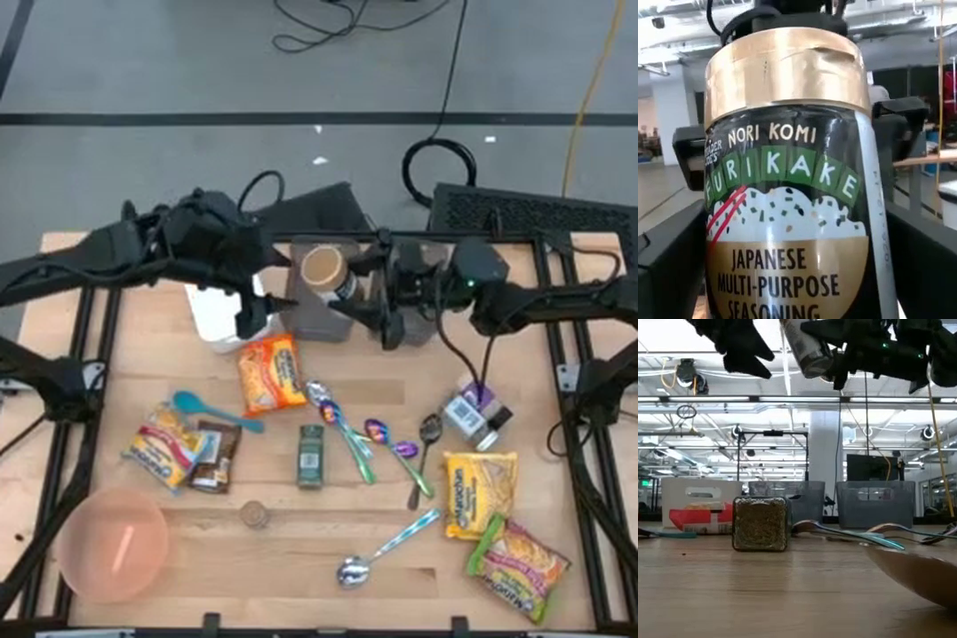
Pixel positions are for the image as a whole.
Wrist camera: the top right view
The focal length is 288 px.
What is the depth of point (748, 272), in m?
0.07
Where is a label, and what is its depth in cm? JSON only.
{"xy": [786, 239], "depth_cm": 7.2}
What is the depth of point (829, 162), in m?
0.07
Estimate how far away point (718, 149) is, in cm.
8.3
